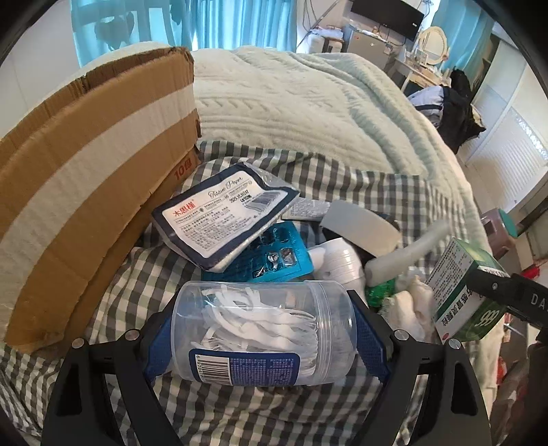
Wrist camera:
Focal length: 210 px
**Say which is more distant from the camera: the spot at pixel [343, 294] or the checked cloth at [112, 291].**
checked cloth at [112, 291]

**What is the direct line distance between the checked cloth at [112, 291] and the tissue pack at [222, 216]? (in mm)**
124

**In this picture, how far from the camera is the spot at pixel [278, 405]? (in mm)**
139

